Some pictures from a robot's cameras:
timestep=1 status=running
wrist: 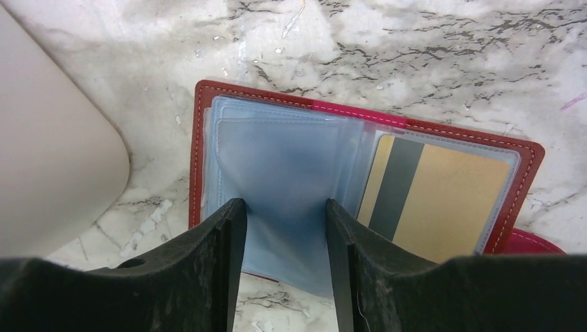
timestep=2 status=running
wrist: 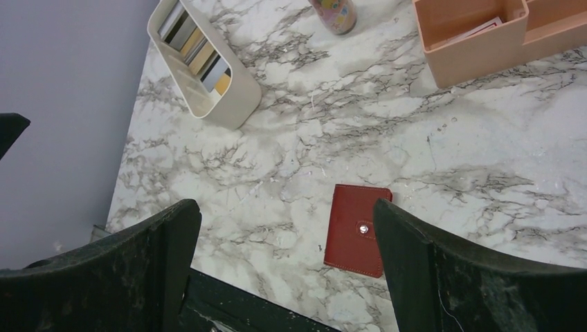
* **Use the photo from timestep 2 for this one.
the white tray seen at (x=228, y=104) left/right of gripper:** left
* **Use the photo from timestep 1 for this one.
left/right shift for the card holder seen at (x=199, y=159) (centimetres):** 5 to the left
